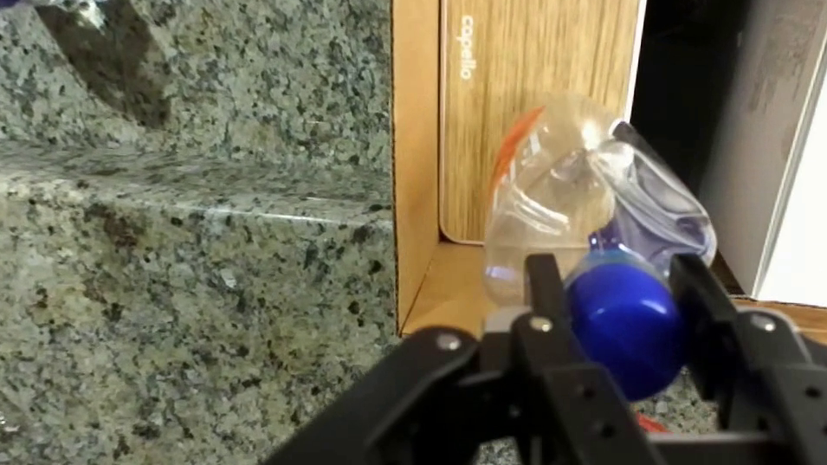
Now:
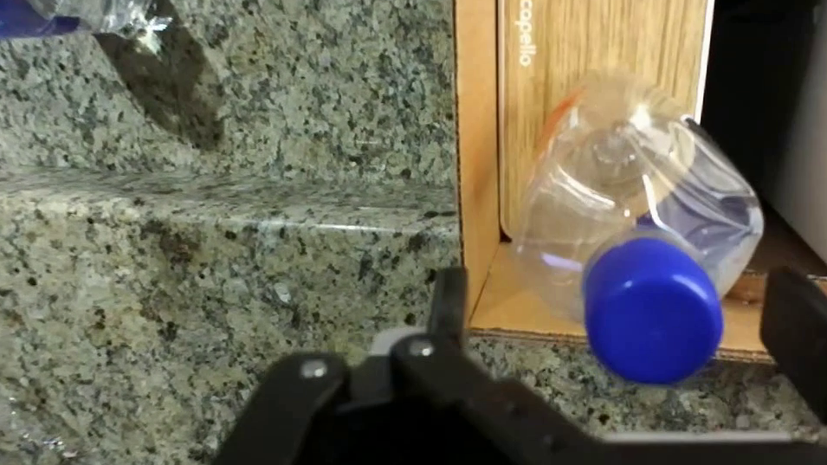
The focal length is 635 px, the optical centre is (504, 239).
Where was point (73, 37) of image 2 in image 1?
[11, 9]
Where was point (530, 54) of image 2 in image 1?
[470, 69]
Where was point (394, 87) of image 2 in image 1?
[344, 74]
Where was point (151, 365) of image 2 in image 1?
[94, 344]
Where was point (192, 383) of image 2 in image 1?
[137, 362]
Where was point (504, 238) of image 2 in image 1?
[443, 240]
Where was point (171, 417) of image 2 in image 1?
[115, 395]
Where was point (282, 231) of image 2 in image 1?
[228, 219]
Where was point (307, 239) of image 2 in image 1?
[254, 228]
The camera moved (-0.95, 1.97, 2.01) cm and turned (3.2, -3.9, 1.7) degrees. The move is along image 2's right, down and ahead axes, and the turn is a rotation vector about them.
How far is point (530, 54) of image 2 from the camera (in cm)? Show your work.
In image 1: (470, 69)
Lens distortion: small
With the camera's turn undone = (470, 69) rotated by (-3.2, 3.9, -1.7) degrees = (509, 107)
Shift in y = 107 - 54 = 53 px
Pixels from centre = 107 - 239 = -132 px
Depth = (focal length * move down - pixels from centre * move ahead) / shift = (635 * 1.97 - (-132) * 2.01) / 53 = (1250.95 - (-265.32)) / 53 = 1516.27 / 53 = 28.6 cm
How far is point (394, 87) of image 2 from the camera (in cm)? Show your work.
In image 1: (344, 74)
Lens distortion: small
With the camera's turn undone = (344, 74) rotated by (-3.2, 3.9, -1.7) degrees = (387, 118)
Shift in y = 118 - 87 = 31 px
Pixels from centre = 118 - 239 = -121 px
Depth = (focal length * move down - pixels from centre * move ahead) / shift = (635 * 1.97 - (-121) * 2.01) / 31 = (1250.95 - (-243.21)) / 31 = 1494.16 / 31 = 48.2 cm
